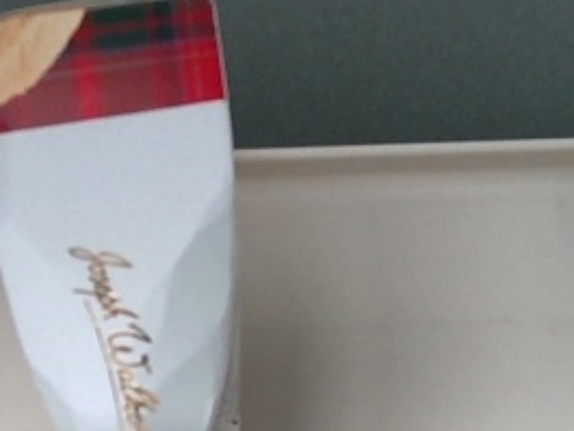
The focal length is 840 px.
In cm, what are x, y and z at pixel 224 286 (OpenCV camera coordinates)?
(-0.9, 1.0, 12.0)

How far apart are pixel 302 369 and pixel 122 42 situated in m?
0.124

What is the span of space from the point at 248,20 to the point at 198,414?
16.2 centimetres

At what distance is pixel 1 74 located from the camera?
0.124m

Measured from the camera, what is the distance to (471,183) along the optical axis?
244 millimetres

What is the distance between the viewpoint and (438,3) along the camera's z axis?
261 mm

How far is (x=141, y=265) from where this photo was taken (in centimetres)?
11.7

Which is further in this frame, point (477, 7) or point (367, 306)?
point (477, 7)

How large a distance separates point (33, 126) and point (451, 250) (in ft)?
0.473

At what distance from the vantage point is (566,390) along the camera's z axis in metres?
0.231

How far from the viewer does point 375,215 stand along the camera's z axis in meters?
0.239

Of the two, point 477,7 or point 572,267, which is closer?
point 572,267

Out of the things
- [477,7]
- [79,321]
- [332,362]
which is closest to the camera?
[79,321]

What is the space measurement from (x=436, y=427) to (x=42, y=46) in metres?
0.150

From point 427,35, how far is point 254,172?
67mm

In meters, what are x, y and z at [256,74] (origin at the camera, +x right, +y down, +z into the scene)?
(-0.009, -0.040, 0.249)

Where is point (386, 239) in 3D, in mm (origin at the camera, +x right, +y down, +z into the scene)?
(27, 7, 237)

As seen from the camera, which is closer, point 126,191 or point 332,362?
point 126,191

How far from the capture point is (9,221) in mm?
119

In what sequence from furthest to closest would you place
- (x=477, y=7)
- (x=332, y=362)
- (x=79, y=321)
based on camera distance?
(x=477, y=7) > (x=332, y=362) > (x=79, y=321)

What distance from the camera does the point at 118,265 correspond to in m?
0.117

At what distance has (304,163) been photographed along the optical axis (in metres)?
0.237

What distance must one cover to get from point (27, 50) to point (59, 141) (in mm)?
15
